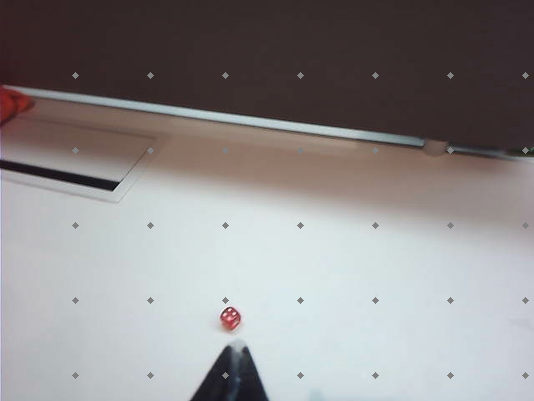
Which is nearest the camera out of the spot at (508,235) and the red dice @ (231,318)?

The red dice @ (231,318).

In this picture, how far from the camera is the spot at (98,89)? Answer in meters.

About 0.491 meters.

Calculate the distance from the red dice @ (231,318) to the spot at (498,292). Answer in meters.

About 0.211 meters.

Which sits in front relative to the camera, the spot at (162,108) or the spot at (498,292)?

The spot at (498,292).

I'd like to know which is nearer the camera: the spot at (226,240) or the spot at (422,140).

The spot at (226,240).

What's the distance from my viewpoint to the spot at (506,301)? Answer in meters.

About 0.295 meters.

